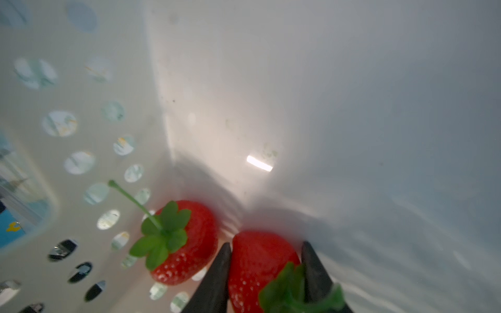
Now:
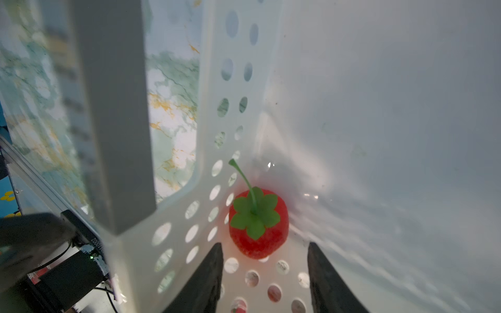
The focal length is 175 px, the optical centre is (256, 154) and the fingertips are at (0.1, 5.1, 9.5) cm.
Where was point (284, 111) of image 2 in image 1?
[184, 110]
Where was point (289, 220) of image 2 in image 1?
[224, 229]
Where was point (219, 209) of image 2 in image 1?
[131, 233]
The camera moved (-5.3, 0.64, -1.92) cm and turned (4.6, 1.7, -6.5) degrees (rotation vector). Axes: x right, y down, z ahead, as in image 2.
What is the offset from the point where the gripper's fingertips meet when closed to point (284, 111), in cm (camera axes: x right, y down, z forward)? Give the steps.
Match in image 1: (184, 110)
Lens distortion: small
Without the rotation = (184, 110) rotated by (-4.6, -1.7, 6.5) degrees = (184, 116)
Parallax in x = 184 - 284 = -100 px
Pixels from centre = 184 - 256 = -72 px
Depth = (focal length * move right - pixels from centre * move ahead) / parallax = (175 * (-5.3) - (-72) * (-1.92)) / (-100) = (-927.5 - 138.24) / (-100) = -1065.74 / (-100) = 10.7 cm
Right of the camera ~ 1.7 cm
Down from the camera ~ -2.4 cm
From the fingertips = (right, down, depth) - fingertips = (1.7, -2.4, 10.7) - (0.1, 5.1, 9.5) = (1.6, -7.5, 1.2) cm
Would the fingertips close on that exact spot? no
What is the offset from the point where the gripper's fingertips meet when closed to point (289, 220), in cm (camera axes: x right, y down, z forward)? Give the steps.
Match in image 1: (224, 229)
Lens distortion: small
Without the rotation = (224, 229) rotated by (-4.6, -1.7, 6.5) degrees = (208, 242)
Parallax in x = 208 - 289 = -81 px
Pixels from centre = 208 - 256 = -48 px
Depth = (focal length * move right - pixels from centre * move ahead) / parallax = (175 * (-5.3) - (-48) * (-1.92)) / (-81) = (-927.5 - 92.16) / (-81) = -1019.66 / (-81) = 12.6 cm
Right of the camera ~ 2.3 cm
Down from the camera ~ 4.4 cm
From the fingertips = (right, down, depth) - fingertips = (2.3, 4.4, 12.6) - (0.1, 5.1, 9.5) = (2.2, -0.7, 3.1) cm
Would the fingertips close on that exact spot? no
